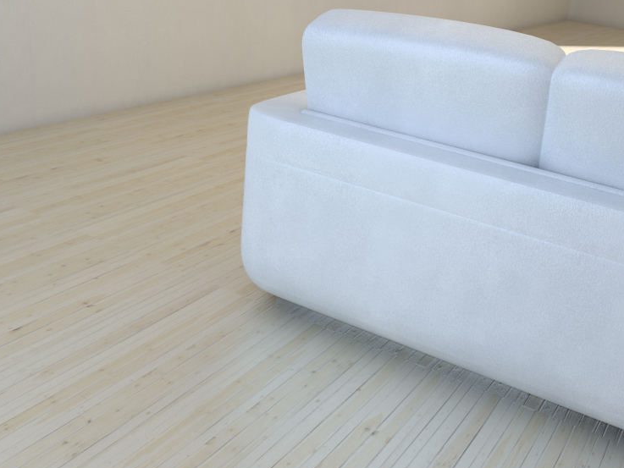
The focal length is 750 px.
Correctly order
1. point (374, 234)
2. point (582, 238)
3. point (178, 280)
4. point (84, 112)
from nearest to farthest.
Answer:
point (582, 238) < point (374, 234) < point (178, 280) < point (84, 112)

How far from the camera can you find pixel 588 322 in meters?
1.63

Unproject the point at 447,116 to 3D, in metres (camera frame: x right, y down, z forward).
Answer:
(0.32, -0.28, 1.79)

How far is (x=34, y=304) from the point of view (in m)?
2.09

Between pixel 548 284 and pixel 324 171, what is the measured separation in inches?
24.1

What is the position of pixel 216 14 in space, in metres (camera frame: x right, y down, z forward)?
(-0.55, -1.27, 4.44)

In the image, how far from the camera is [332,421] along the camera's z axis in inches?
67.6

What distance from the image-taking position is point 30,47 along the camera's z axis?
3.44 meters

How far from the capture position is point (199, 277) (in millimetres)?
2326

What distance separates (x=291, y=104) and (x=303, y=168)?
238mm

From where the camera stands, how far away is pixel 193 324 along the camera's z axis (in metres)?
2.06

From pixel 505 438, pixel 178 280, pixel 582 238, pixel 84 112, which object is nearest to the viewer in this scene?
pixel 582 238

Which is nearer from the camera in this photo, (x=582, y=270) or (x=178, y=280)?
(x=582, y=270)

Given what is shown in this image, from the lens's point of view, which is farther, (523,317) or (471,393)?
(471,393)

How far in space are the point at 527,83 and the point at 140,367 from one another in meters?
1.13

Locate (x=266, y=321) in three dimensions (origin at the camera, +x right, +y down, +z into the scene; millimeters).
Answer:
(-128, 246, 2115)

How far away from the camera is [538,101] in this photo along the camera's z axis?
166 centimetres

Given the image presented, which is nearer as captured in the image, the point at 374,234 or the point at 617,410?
the point at 617,410

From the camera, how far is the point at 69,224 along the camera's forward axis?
260 centimetres

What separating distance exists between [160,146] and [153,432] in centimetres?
207

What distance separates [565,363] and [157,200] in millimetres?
1713

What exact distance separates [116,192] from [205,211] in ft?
1.20

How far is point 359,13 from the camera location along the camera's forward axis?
1.90 m
